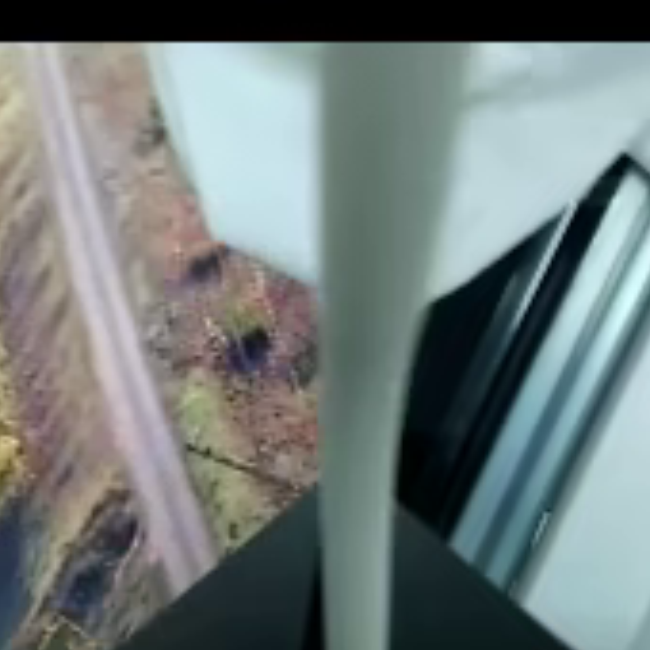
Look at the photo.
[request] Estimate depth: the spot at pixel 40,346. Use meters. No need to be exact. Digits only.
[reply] 0.38
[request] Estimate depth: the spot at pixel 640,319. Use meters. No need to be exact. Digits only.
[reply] 0.42
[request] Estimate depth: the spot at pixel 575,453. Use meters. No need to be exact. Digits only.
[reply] 0.42
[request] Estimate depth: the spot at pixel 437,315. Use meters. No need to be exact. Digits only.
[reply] 0.41
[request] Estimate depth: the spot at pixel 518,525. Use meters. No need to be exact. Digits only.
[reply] 0.42
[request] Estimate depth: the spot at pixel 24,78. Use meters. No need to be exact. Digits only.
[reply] 0.37
